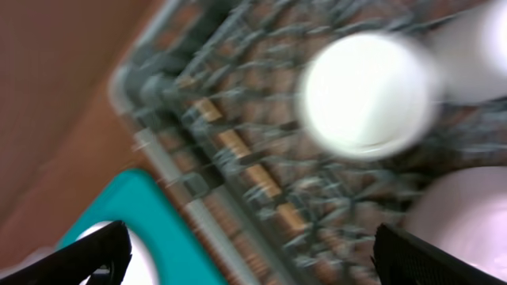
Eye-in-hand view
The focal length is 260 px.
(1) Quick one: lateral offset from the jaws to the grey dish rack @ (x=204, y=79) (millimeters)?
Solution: 64 to the left
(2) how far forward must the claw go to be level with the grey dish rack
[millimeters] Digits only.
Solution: 276
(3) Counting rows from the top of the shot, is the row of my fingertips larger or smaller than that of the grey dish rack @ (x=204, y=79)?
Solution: larger
